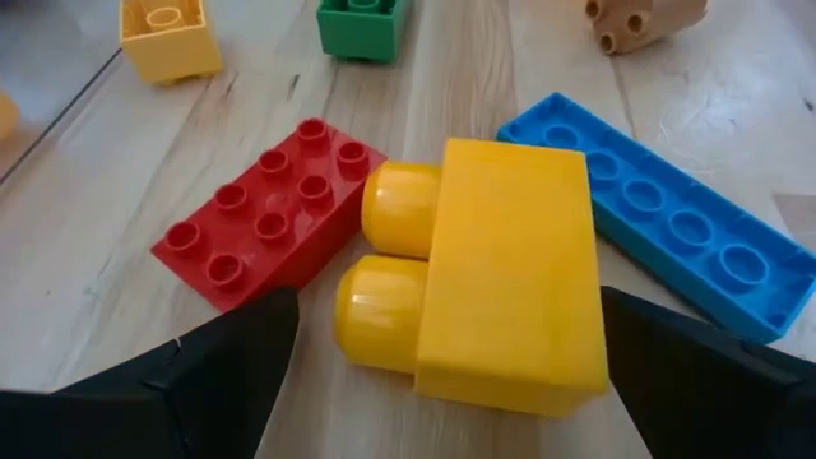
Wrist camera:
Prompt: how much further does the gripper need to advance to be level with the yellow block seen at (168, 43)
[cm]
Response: Still 7.7 centimeters.

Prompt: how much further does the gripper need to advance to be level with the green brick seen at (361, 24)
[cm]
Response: Still 8.7 centimeters.

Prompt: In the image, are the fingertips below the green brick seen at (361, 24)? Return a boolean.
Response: True.

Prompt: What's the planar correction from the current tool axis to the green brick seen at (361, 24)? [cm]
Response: In the end effector's frame, pointing the fingers straight at the green brick seen at (361, 24) calls for a shift of 3.0 centimeters left and 7.8 centimeters up.

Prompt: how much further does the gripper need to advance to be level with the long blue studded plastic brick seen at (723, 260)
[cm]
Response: Still 0.9 centimeters.

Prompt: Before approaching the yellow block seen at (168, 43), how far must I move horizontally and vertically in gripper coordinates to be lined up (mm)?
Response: The gripper should go 104 millimeters left and 70 millimeters up.

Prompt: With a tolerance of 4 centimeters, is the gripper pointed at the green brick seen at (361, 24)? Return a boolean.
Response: False

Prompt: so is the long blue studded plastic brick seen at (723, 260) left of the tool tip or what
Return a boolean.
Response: False

